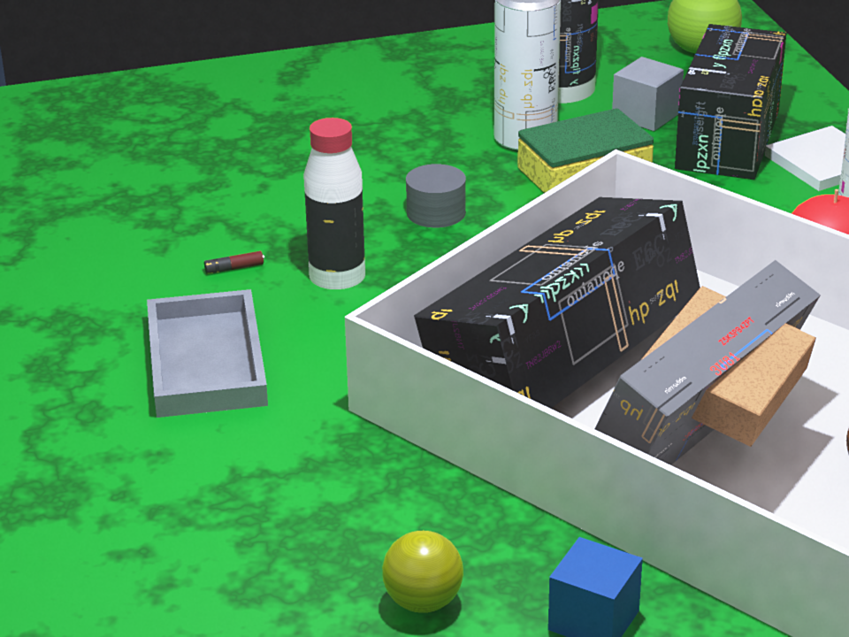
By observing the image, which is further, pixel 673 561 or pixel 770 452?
pixel 770 452

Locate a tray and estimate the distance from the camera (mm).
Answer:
[205,354], 1322 mm

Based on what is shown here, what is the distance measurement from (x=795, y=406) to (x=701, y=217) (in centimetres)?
18.7

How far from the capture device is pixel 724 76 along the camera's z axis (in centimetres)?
151.9

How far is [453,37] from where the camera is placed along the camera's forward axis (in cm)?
176.7

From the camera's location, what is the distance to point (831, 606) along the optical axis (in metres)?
1.046

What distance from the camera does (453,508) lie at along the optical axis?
1179 mm

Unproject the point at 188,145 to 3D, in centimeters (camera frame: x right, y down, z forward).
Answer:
(-19.9, -14.6, 159.3)

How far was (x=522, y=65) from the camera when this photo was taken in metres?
1.527

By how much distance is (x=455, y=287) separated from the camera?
1307 millimetres

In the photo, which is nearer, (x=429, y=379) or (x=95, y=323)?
(x=429, y=379)

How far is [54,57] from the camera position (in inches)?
152.92

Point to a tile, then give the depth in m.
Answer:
(812,157), 1.541 m

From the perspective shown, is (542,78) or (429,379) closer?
(429,379)

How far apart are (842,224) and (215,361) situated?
0.458 m

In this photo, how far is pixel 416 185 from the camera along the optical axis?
4.807ft

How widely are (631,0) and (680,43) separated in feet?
7.945

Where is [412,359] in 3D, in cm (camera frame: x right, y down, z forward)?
(-0.8, 2.6, 120.0)

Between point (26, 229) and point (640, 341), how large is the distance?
1.660 feet
